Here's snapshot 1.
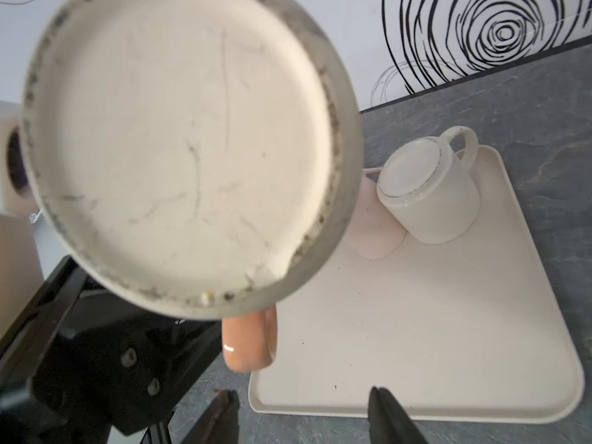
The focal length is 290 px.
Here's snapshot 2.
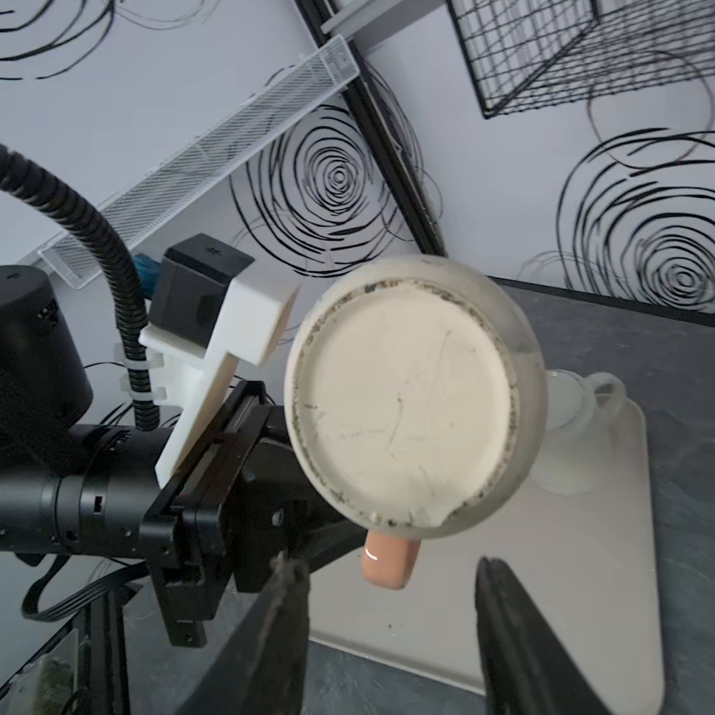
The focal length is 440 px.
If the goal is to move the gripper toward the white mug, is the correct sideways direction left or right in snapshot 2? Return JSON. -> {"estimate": "right"}
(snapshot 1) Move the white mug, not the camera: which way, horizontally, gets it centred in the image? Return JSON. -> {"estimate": "left"}
